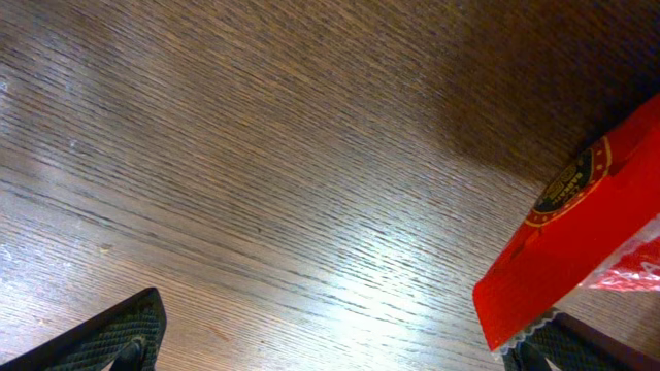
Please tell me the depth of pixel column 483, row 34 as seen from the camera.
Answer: 9.6 centimetres.
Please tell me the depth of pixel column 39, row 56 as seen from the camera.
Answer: 10.0 centimetres.
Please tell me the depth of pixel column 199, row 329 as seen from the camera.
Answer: 16.0 centimetres.
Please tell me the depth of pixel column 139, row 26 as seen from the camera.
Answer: 9.6 centimetres.
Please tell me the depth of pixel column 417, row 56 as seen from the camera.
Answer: 9.9 centimetres.
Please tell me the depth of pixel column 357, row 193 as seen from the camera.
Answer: 12.2 centimetres.
